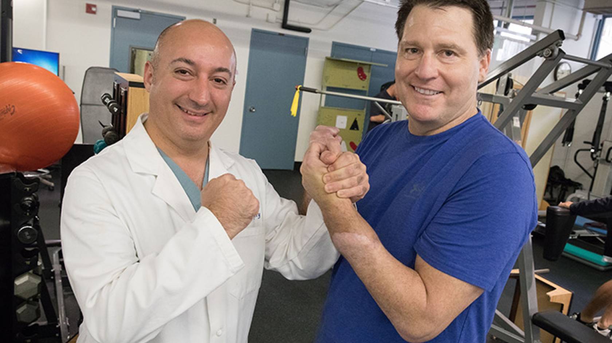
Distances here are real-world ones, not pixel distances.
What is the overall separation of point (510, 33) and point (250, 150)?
442 cm

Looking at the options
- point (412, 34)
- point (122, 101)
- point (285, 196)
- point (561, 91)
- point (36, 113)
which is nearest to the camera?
point (412, 34)

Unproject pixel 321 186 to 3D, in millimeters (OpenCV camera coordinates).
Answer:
(36, 35, 1058)

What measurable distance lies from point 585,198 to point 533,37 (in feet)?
8.66

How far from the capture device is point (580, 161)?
7641mm

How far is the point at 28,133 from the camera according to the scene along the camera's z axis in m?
2.04

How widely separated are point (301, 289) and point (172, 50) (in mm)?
2809

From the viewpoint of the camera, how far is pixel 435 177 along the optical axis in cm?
107

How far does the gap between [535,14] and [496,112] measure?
2017 millimetres

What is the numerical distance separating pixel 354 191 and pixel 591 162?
7957 millimetres

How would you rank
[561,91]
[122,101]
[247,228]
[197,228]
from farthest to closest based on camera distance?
[561,91], [122,101], [247,228], [197,228]

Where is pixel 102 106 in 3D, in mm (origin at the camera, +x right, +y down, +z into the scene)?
(-2181, -692, 4738)

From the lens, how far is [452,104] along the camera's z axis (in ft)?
3.67

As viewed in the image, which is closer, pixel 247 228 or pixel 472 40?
pixel 472 40

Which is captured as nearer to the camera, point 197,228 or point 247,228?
point 197,228

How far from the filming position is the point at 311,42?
733 cm

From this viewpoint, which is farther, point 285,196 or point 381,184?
point 285,196

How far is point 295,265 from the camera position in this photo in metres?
1.40

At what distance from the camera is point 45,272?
2.94 meters

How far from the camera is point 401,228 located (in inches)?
43.1

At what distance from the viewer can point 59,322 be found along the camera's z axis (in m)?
2.64

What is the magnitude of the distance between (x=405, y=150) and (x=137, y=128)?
77 centimetres

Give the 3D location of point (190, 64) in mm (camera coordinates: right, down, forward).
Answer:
(-319, -294, 1221)
